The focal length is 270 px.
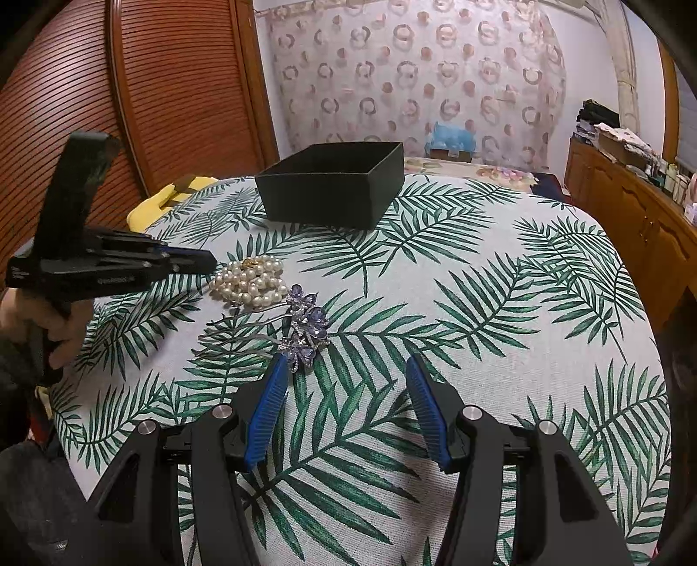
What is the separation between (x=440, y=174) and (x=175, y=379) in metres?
1.239

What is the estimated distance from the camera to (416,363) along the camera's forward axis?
110 millimetres

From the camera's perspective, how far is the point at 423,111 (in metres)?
1.620

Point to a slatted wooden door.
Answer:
(130, 108)

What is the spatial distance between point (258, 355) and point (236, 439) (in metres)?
0.094

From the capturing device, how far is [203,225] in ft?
1.050

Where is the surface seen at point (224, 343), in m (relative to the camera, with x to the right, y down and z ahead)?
(-0.084, 0.034, 0.168)

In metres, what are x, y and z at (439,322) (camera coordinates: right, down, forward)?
(0.057, 0.018, 0.160)

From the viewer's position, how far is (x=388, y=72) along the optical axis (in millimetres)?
1469

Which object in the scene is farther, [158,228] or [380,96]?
[380,96]

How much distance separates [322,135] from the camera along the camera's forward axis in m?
1.999

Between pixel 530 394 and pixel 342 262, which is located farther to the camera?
pixel 342 262

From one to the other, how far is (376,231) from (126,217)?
0.959 meters

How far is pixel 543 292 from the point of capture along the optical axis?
0.535 feet

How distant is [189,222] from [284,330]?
0.949ft

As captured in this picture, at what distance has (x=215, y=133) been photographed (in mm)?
953

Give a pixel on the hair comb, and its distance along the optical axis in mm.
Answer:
(305, 322), 157 mm

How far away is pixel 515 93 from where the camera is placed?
121.3 cm
